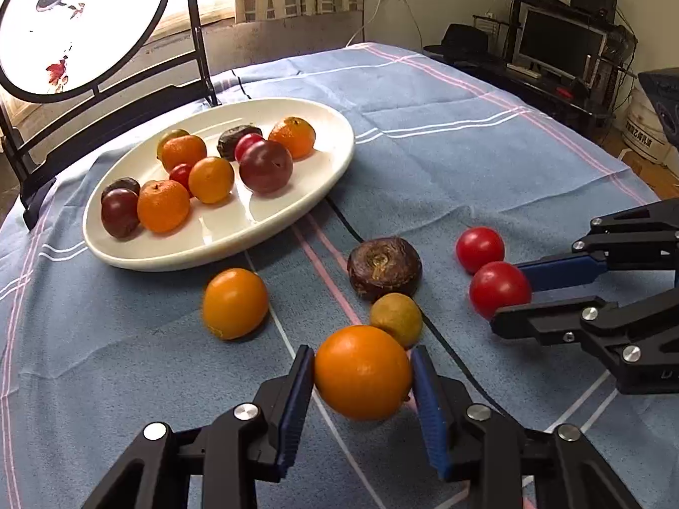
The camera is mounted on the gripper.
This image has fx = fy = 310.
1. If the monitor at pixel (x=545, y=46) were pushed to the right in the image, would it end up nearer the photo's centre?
No
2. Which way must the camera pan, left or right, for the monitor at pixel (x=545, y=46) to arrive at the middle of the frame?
Right
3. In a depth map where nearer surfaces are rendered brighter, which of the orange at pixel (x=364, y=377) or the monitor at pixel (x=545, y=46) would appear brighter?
The orange
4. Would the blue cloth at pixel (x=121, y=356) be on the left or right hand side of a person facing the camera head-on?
Right
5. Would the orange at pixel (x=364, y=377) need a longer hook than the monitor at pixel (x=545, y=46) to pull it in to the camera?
No
